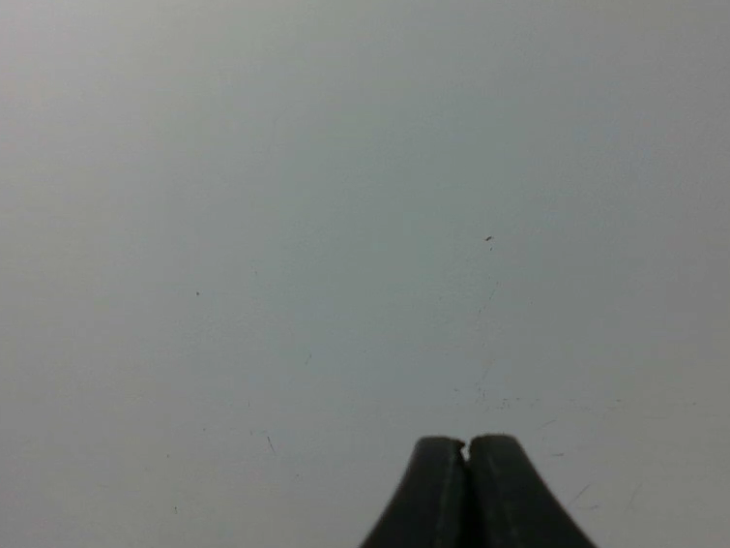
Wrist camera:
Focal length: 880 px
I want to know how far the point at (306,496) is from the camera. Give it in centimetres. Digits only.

39.8

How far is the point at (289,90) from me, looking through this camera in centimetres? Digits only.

38.1

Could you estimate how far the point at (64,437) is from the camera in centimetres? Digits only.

41.6

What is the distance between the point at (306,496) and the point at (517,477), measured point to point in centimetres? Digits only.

30.9

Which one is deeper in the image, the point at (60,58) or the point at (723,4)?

point at (60,58)

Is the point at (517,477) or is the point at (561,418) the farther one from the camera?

point at (561,418)

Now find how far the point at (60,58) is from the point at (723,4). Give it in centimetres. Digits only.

28.4

